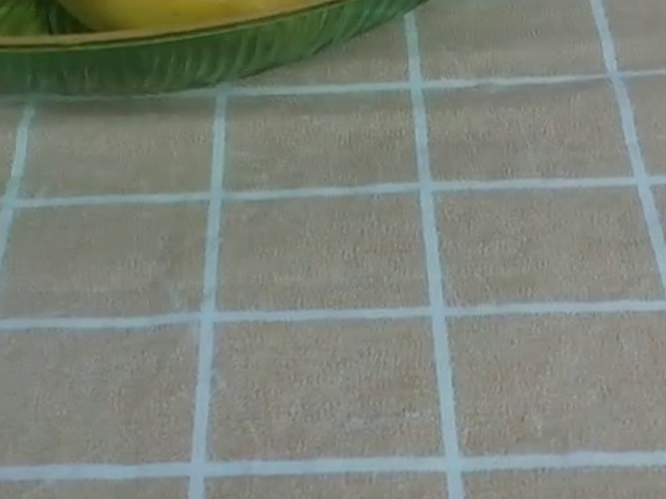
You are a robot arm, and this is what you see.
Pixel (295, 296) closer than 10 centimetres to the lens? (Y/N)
N
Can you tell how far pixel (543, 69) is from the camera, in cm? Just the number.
35.3
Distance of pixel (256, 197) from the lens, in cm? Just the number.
32.5
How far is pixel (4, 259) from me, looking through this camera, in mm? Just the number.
315
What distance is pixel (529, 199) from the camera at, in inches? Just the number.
12.6
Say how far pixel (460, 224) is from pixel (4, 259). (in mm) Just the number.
100
